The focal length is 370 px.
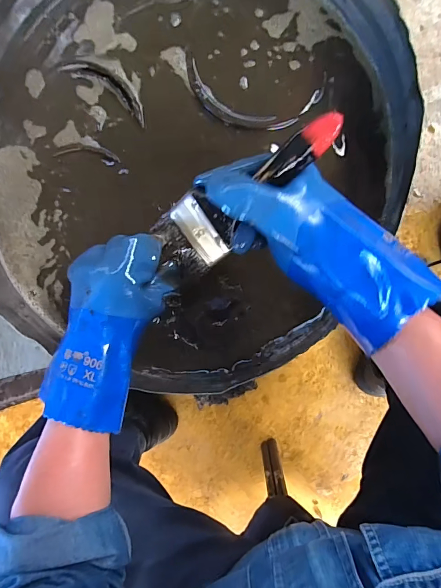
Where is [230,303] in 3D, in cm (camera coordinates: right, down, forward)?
(1.3, 1.6, 49.3)

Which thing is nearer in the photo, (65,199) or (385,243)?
(385,243)

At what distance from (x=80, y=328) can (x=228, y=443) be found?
0.544 metres

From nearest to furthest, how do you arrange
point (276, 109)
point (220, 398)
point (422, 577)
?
1. point (422, 577)
2. point (276, 109)
3. point (220, 398)

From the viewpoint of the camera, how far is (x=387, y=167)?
48.9 centimetres

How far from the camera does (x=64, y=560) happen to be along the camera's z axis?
0.267m

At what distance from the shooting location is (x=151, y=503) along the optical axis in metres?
0.403

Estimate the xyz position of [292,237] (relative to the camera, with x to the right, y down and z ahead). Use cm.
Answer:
(5.8, -4.3, 30.7)

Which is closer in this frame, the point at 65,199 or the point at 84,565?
the point at 84,565

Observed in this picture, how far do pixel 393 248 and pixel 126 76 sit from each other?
430mm

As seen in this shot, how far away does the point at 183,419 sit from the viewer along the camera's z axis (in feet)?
2.558

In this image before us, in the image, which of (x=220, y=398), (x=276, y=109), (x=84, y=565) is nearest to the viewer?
(x=84, y=565)

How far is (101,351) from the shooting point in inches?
13.21

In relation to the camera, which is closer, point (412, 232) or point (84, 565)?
point (84, 565)

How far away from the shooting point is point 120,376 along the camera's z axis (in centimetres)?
34.3

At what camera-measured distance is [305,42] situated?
519 mm

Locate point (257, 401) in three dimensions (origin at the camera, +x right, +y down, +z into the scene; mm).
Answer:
(78, 232, 760)

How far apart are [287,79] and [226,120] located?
93mm

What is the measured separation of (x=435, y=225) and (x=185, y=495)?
0.763 meters

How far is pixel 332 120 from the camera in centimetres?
29.6

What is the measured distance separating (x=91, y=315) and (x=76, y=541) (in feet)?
0.627

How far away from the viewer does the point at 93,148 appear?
52.9cm

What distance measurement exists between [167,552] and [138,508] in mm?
59
